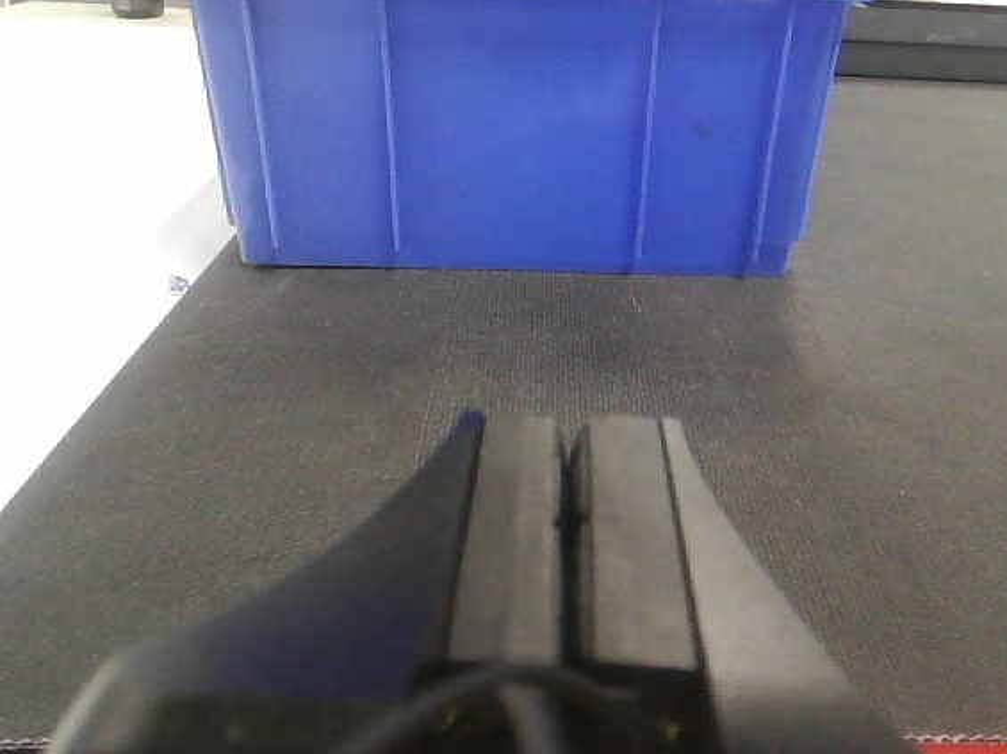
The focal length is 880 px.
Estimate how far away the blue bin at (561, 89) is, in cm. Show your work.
True size ≈ 32.1 cm
Edge pixels: (204, 83), (830, 95)
Apparent size = √((830 − 204)² + (95 − 83)²) = 626 px
Depth = focal length × true size ÷ apparent size = 880 × 32.1 ÷ 626 = 45.1 cm
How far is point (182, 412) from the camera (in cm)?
37.0
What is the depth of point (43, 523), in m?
0.31
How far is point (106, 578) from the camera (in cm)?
28.6
